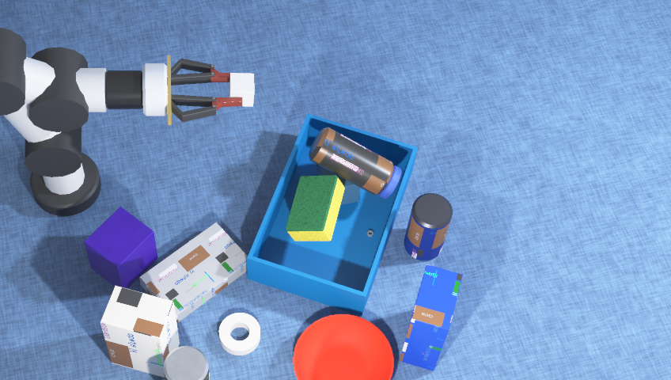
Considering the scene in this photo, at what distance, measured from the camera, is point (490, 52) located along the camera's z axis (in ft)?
7.039

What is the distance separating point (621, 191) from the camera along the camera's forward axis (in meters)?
2.006

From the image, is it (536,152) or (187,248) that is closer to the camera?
(187,248)

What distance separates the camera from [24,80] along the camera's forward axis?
1631 mm

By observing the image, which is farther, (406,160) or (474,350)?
(406,160)

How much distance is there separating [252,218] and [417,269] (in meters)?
0.294

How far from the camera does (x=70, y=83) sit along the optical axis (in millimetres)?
1675

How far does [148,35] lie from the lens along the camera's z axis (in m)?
2.115

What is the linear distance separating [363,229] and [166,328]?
0.420m

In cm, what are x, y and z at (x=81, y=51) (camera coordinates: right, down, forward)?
(-46.9, -25.7, 208.6)

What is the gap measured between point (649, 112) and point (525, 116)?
236 mm

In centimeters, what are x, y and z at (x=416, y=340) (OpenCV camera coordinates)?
(12.4, 23.1, 173.0)

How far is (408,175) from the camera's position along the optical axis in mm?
1924

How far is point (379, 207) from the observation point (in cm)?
195.3

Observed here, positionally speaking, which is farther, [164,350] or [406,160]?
[406,160]

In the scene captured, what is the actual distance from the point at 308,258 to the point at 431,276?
26.6cm

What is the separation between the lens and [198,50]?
2104 millimetres
